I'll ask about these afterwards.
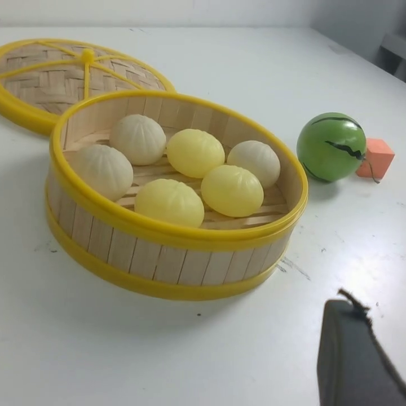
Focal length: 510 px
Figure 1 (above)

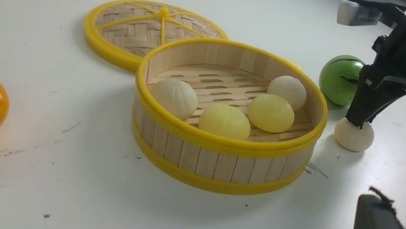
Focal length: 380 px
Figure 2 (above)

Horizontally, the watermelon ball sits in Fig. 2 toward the right.
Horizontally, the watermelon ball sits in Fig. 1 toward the right.
